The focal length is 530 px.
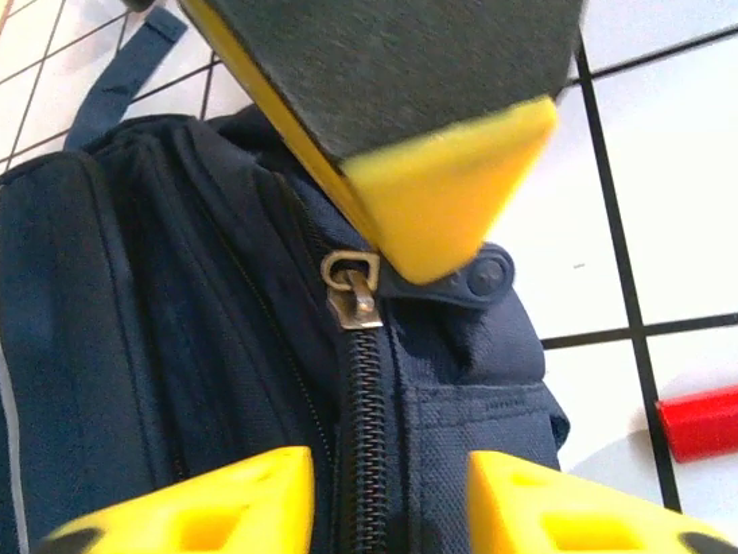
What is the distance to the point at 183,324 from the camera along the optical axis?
0.153 m

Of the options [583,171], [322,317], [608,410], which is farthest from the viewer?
[583,171]

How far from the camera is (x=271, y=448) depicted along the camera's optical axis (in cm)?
12.8

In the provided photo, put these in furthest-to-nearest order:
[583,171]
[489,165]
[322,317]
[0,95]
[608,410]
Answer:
[0,95] → [583,171] → [608,410] → [322,317] → [489,165]

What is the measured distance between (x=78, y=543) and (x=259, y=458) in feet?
0.097

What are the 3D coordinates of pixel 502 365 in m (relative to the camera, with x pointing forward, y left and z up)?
(0.114, -0.029, -0.019)

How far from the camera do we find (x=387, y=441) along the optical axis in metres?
0.098

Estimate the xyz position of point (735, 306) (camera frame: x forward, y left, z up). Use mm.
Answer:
(146, -103, -8)

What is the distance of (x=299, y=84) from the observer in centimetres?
6.4

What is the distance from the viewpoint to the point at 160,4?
0.378 m

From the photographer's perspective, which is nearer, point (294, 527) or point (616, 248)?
point (294, 527)

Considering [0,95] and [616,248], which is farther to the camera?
[0,95]

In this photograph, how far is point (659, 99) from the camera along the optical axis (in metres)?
0.181

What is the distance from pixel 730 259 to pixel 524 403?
3.34 inches

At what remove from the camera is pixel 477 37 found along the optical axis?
0.066 meters

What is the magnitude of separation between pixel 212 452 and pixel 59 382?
53mm

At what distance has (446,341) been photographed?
0.112 meters

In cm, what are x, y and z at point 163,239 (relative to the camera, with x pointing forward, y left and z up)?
(16.5, 6.3, 1.2)

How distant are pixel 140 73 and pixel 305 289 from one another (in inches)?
11.58

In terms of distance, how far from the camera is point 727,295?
14.8 centimetres

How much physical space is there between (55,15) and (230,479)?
53.9 centimetres

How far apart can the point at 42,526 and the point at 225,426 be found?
0.051 metres

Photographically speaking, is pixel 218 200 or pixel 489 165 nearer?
pixel 489 165
